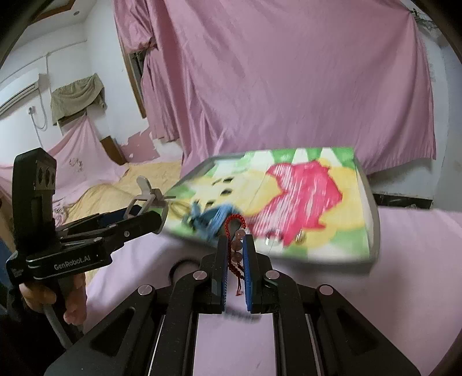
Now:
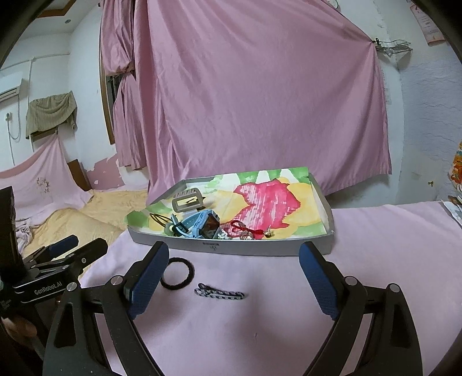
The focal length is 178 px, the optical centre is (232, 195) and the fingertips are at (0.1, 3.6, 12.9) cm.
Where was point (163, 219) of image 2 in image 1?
[182, 208]
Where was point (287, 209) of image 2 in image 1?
[326, 202]
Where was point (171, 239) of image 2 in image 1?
[187, 235]
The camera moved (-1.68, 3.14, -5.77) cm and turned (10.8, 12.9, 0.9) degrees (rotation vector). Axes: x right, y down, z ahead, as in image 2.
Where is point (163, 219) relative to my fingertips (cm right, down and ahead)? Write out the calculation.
Match in image 1: (182, 208)
Lens distortion: too large to triangulate
Depth ≈ 34.6 cm
Right of the camera ≈ -14.3 cm
Down from the camera ≈ 5.0 cm
Offset = (right, down, depth) − fingertips = (-14.3, 5.0, 34.6) − (0.1, 3.6, 12.9) = (-14.4, 1.4, 21.7) cm
Between the fingers? no
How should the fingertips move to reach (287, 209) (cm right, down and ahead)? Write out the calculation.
Match in image 1: (326, 202)
Lens distortion: large, but it mostly cancels out here
Without the rotation = (326, 202) rotated by (-10.8, -12.9, -0.9) degrees = (281, 233)
Parallax in y = 233 − 209 = 24 px
Pixels from centre = 233 − 195 = 38 px
Depth = (focal length × move down − pixels from centre × move ahead) ÷ parallax = (178 × 3.14 − 38 × (-5.77)) ÷ 24 = (558.92 − (-219.26)) ÷ 24 = 778.18 ÷ 24 = 32.4 cm
Right of the camera ≈ 10.4 cm
Down from the camera ≈ 2.7 cm
Offset = (right, down, depth) − fingertips = (10.4, 2.7, 32.4) − (0.1, 3.6, 12.9) = (10.3, -0.9, 19.5) cm
Between the fingers? no
